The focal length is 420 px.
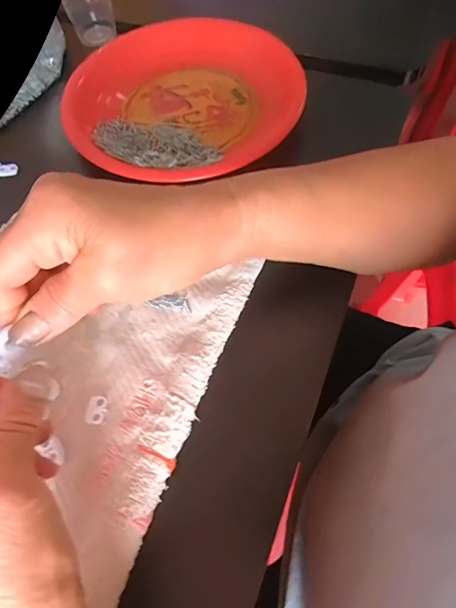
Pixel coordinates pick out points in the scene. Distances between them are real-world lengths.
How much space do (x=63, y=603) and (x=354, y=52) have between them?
71.8 cm

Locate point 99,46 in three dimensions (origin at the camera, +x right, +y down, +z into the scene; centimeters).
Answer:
(-14.9, -29.9, 48.3)

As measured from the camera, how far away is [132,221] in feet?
0.591

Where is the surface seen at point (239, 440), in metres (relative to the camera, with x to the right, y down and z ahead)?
(0.011, 0.125, 0.378)

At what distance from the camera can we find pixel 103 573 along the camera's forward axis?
0.744 feet

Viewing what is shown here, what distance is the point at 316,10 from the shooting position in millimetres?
608

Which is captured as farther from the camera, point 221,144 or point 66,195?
point 221,144

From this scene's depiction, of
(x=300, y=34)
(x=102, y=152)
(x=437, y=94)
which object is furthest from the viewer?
(x=437, y=94)

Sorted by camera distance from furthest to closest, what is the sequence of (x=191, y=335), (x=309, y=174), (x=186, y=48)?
(x=186, y=48)
(x=191, y=335)
(x=309, y=174)

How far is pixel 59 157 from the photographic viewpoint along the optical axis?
1.532ft

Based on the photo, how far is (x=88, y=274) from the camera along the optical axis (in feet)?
0.594

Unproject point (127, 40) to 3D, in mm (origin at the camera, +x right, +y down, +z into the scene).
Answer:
(-114, -298, 470)

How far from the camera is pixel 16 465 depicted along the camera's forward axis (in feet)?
0.544

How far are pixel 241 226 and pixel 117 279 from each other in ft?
0.217

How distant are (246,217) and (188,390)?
0.122 m

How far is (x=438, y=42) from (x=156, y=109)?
90.7 cm

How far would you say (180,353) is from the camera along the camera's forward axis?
0.283 metres

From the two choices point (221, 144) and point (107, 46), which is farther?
point (107, 46)

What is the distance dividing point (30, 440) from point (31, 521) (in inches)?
1.30

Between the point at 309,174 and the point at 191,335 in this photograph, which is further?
the point at 191,335

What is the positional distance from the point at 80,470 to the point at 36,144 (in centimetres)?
38.1

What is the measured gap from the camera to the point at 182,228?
19.0 cm

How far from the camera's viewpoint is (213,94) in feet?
1.388
